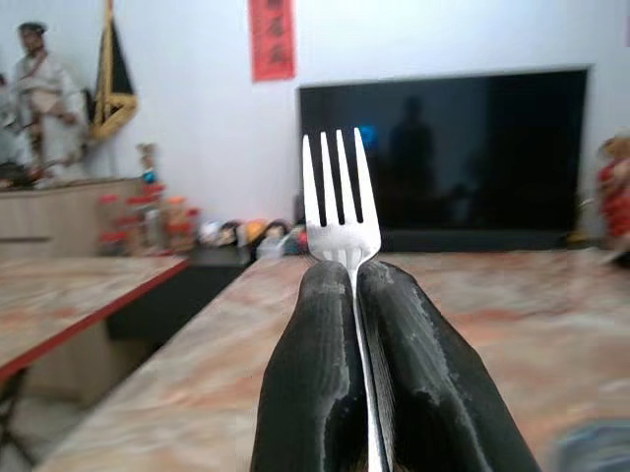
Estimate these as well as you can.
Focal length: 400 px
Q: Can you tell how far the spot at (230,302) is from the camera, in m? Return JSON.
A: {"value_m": 0.665}
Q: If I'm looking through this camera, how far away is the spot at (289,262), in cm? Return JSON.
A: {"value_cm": 90.2}
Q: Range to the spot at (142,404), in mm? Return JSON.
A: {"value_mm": 397}
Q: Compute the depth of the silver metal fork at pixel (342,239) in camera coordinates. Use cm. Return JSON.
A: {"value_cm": 12.1}
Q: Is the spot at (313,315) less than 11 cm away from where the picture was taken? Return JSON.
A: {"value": true}
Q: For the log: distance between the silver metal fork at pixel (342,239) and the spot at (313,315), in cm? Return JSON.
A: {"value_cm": 5.1}
